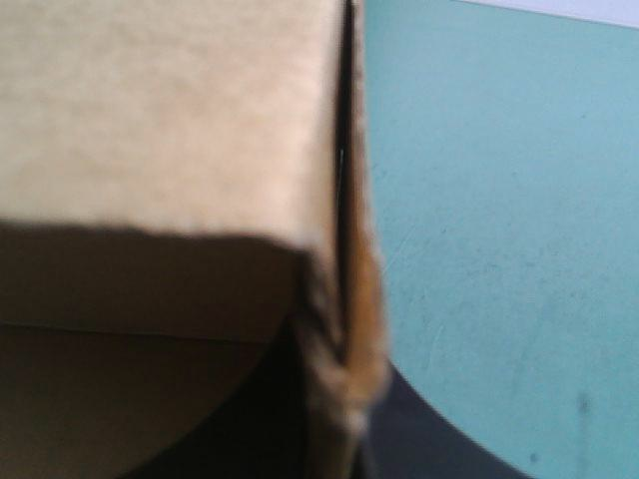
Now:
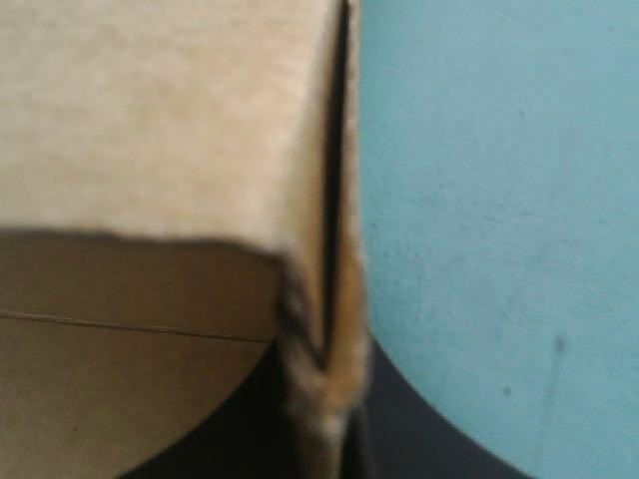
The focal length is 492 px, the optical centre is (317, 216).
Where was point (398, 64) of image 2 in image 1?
[395, 122]
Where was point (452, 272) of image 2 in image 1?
[460, 318]
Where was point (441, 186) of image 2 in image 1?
[443, 231]
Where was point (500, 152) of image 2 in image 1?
[500, 206]
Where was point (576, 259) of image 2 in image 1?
[588, 314]
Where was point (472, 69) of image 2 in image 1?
[466, 134]
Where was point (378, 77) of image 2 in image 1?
[376, 130]
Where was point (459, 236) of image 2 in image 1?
[465, 280]
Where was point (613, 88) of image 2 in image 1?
[598, 164]
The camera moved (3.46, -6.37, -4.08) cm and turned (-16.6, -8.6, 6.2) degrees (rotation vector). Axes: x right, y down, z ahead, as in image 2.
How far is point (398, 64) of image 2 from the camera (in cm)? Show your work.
In image 1: (395, 122)
Lens distortion: small
With the camera's turn undone = (395, 122) rotated by (16.6, 8.6, -6.2) degrees = (466, -60)
Parallax in y = -60 − 64 = -124 px
Pixels from centre = -60 − 216 = -276 px
Depth = (focal length × move down − pixels from centre × move ahead) / parallax = (492 × (-6.37) − (-276) × (-4.08)) / (-124) = (-3134.04 − 1126.08) / (-124) = -4260.12 / (-124) = 34.4 cm
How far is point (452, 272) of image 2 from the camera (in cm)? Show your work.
In image 1: (460, 318)
Lens distortion: small
With the camera's turn undone = (460, 318) rotated by (16.6, 8.6, -6.2) degrees = (545, 155)
Parallax in y = 155 − 272 = -117 px
Pixels from centre = 155 − 216 = -61 px
Depth = (focal length × move down − pixels from centre × move ahead) / parallax = (492 × (-6.37) − (-61) × (-4.08)) / (-117) = (-3134.04 − 248.88) / (-117) = -3382.92 / (-117) = 28.9 cm
